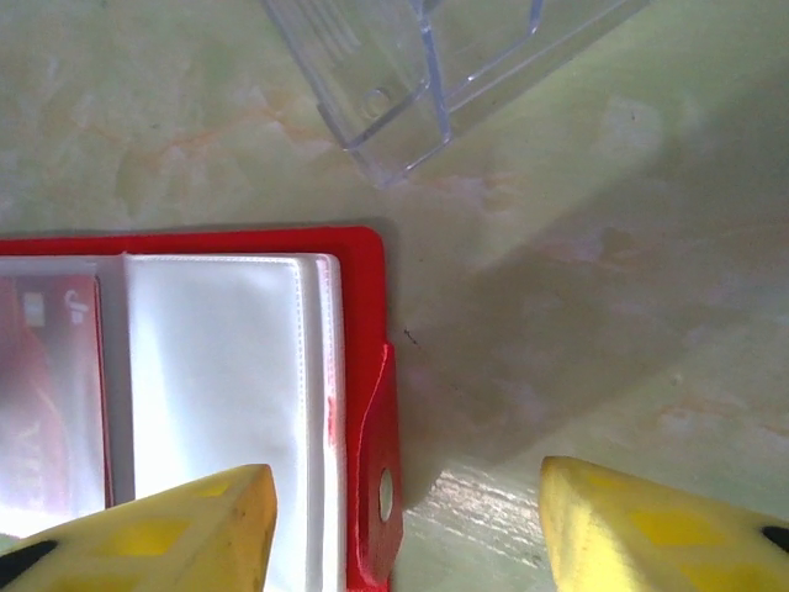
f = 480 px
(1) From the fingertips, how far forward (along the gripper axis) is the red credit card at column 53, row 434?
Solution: 0.054 meters
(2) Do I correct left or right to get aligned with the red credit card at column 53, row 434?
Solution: Left
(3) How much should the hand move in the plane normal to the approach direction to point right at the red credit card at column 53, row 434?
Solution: Left: 0.115 meters; down: 0.035 meters
